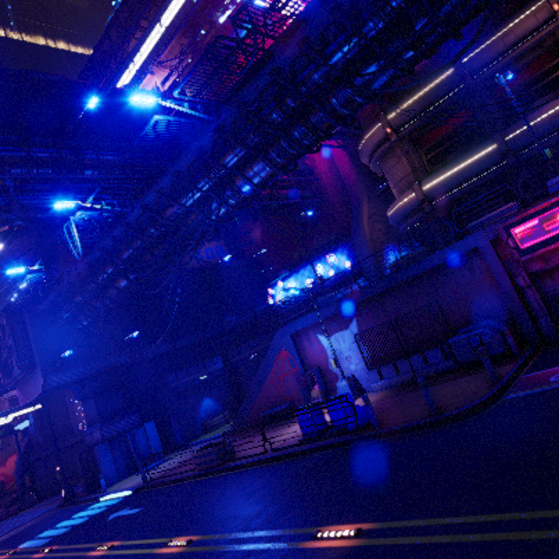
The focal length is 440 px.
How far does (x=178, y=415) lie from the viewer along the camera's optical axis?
36729 millimetres

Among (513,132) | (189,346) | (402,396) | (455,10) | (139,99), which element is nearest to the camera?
(455,10)

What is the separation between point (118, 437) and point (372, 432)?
78.9ft

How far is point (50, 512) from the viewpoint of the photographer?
1384 inches

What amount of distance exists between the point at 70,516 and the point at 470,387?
24758 mm

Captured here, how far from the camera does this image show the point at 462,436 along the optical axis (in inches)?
435

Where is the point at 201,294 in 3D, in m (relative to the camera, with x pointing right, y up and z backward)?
(-6.78, -1.08, -42.21)

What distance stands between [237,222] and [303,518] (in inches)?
1552

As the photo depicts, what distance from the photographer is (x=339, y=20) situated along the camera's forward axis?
1305 centimetres

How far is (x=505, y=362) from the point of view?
1528 centimetres

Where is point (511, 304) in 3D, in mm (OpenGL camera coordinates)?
(9005, -943, -16467)

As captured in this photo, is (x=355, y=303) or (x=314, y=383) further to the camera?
(x=314, y=383)

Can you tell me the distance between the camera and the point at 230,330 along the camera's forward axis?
4435cm

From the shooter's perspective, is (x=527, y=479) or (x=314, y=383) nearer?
(x=527, y=479)

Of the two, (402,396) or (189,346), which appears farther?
(189,346)

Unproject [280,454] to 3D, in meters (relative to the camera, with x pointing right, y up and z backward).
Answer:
(0.20, -6.39, -17.83)

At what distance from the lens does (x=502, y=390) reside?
12826mm

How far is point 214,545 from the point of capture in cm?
1211

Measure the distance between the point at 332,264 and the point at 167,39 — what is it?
32484 millimetres

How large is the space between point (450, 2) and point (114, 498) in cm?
2905

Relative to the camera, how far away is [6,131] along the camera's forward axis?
23.5m

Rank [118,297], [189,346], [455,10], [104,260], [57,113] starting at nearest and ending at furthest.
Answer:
1. [455,10]
2. [57,113]
3. [104,260]
4. [118,297]
5. [189,346]

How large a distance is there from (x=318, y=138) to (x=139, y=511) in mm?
17087
